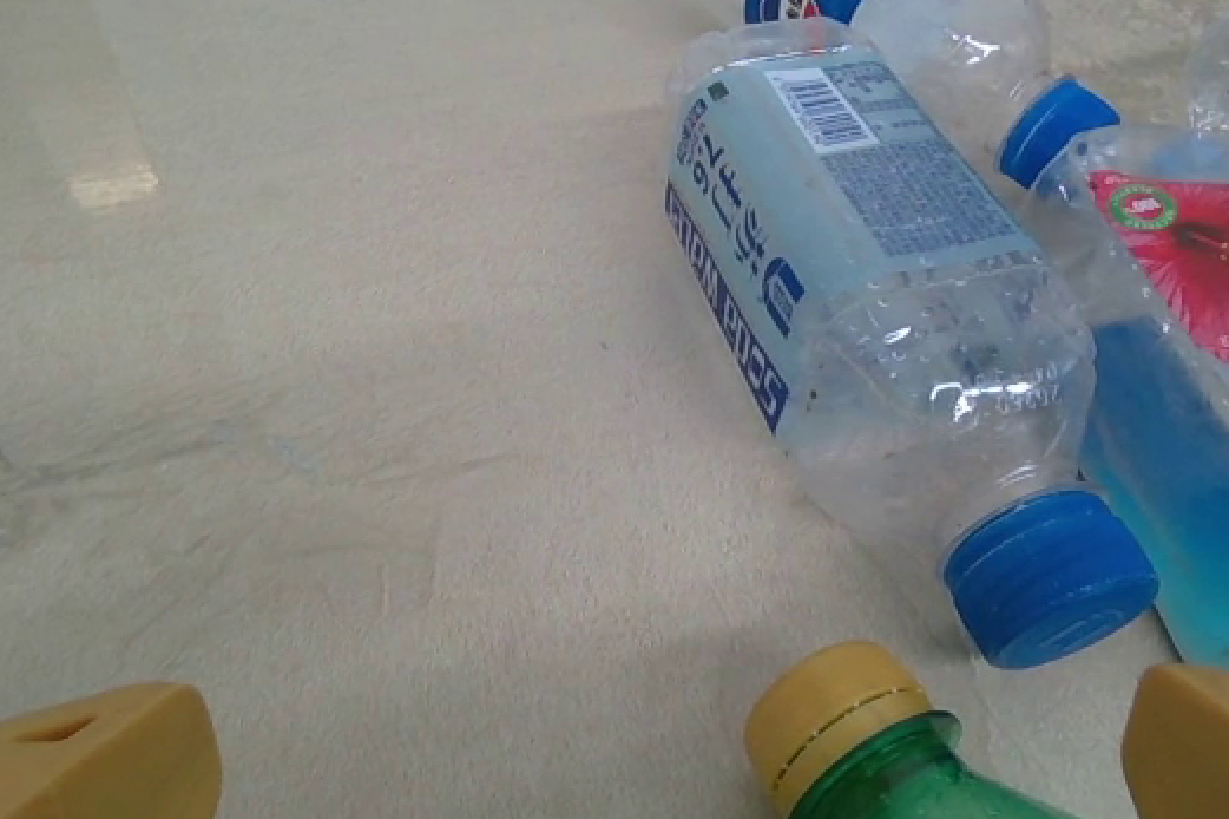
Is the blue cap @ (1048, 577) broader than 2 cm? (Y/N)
Y
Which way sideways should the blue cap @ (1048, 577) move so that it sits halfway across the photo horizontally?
left
